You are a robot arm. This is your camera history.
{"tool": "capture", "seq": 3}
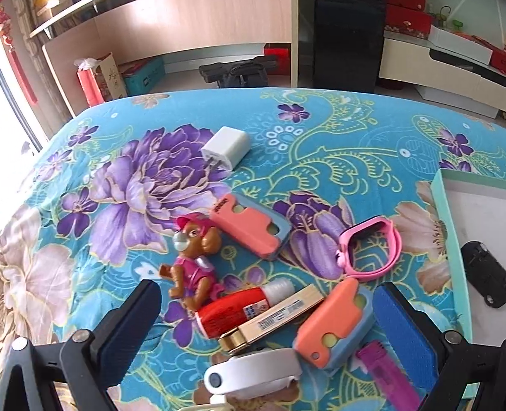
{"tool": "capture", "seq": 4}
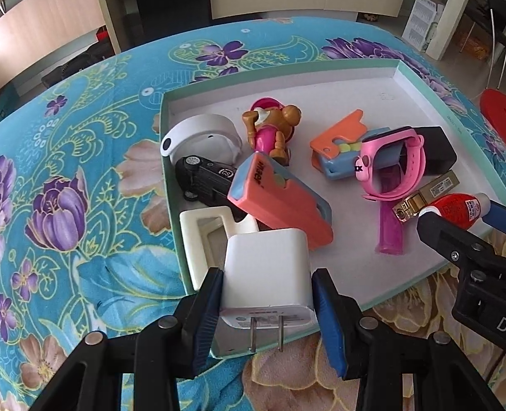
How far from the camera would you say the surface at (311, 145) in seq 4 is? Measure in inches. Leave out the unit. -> 7.4
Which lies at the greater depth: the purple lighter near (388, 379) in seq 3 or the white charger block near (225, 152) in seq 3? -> white charger block
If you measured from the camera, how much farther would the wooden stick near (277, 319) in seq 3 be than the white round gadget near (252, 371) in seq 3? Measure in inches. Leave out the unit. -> 1.7
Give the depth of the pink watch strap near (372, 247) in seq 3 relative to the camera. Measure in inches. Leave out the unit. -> 8.2
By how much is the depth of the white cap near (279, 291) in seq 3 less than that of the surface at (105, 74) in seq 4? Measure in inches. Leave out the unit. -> 4.0
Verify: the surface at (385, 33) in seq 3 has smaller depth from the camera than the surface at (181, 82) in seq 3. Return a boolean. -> true
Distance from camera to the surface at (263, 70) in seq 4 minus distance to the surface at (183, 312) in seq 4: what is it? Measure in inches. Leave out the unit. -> 5.8
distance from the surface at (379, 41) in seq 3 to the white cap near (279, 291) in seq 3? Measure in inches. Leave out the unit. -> 48.8
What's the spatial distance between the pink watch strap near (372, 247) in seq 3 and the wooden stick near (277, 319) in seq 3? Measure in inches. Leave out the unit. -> 4.3
